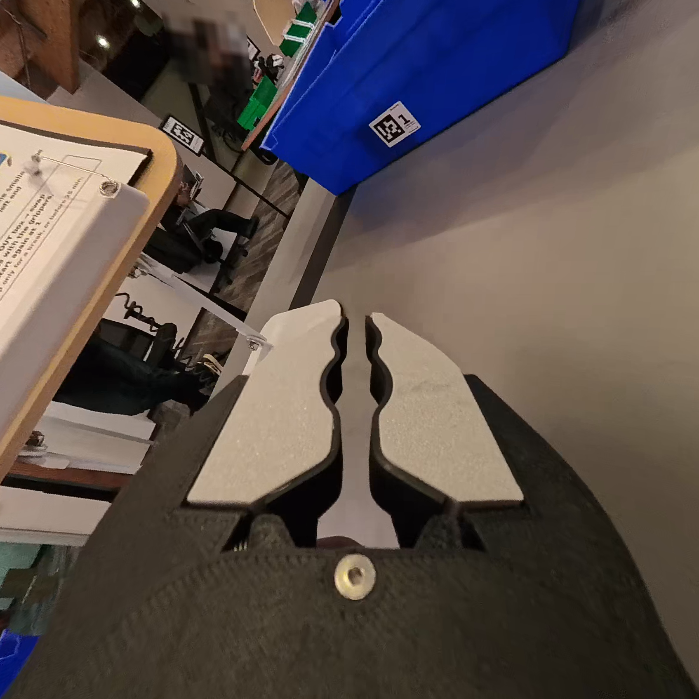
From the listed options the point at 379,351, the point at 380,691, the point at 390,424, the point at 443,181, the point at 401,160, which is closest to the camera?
the point at 380,691

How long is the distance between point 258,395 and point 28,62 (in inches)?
301.57

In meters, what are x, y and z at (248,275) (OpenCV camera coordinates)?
(-1.073, -0.786, 3.536)

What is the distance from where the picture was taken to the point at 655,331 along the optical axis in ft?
0.388

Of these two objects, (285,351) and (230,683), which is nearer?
(230,683)

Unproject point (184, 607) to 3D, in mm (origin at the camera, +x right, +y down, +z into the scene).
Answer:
(-23, 35, 47)

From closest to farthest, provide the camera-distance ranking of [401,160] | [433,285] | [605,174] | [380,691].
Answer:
[380,691] < [605,174] < [433,285] < [401,160]

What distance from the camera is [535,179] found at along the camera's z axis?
0.623 ft

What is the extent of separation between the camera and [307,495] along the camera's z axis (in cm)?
7.0

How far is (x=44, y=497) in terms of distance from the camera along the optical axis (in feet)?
9.891

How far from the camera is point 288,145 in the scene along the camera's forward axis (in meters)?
0.355

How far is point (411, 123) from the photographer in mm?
292

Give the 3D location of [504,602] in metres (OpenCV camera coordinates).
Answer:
(0.022, 0.035, 0.046)

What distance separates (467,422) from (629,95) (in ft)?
0.682

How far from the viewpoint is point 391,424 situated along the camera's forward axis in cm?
7.9

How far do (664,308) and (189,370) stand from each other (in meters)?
2.597

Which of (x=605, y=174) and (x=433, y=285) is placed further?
(x=433, y=285)

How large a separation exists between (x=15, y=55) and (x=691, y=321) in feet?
24.383

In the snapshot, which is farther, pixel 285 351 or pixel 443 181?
pixel 443 181

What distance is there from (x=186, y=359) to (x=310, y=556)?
439.7 centimetres

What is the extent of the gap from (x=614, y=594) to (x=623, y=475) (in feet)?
0.256

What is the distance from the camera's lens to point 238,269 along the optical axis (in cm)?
397.6

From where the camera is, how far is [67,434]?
3.080m
